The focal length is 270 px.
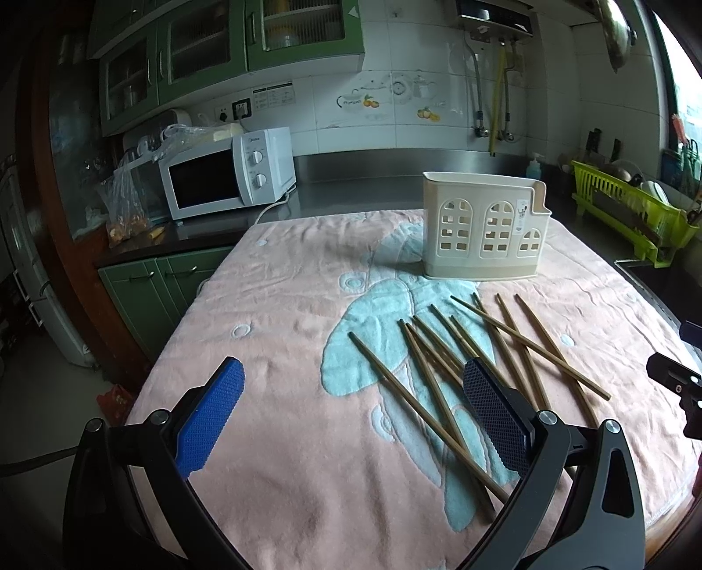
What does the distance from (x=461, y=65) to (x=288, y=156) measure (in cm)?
84.6

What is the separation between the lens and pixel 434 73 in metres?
0.843

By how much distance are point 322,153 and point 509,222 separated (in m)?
0.927

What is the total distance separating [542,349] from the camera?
0.233 m

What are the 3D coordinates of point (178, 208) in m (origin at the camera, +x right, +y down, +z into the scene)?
(-0.634, -0.272, 0.806)

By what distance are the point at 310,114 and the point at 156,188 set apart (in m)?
0.711

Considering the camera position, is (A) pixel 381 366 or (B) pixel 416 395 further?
(A) pixel 381 366

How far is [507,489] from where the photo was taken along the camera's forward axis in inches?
5.39

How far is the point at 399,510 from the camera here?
14.0cm

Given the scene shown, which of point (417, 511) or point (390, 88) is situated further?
point (390, 88)

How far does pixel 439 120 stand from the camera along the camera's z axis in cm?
96.6

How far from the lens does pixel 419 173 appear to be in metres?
1.081

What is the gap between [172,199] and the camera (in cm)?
78.3

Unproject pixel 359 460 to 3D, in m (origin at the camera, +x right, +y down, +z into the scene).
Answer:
(0.004, 0.138, 0.178)

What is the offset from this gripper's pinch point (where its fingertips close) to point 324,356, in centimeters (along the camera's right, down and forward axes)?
(-3.0, 4.1, 14.4)

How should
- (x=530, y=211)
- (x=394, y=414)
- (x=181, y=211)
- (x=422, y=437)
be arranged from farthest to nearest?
1. (x=181, y=211)
2. (x=530, y=211)
3. (x=394, y=414)
4. (x=422, y=437)

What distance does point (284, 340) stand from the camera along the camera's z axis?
0.296 meters

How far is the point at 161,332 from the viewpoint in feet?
2.892

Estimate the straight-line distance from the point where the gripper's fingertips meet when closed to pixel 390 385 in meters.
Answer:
0.130

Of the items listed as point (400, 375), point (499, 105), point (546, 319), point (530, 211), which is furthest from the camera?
point (499, 105)

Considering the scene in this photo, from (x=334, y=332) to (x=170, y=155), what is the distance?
0.873 metres

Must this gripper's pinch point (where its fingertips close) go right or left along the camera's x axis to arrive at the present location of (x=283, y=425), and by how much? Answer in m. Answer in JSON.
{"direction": "left", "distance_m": 0.061}

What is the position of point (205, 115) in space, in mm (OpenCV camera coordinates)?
(-661, -749, 906)

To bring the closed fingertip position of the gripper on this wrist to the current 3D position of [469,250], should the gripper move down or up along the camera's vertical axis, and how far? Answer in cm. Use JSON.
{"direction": "up", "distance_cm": 8.0}

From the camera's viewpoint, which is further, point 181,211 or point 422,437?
point 181,211

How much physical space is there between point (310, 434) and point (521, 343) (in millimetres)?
236

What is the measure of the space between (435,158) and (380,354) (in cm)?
103.7
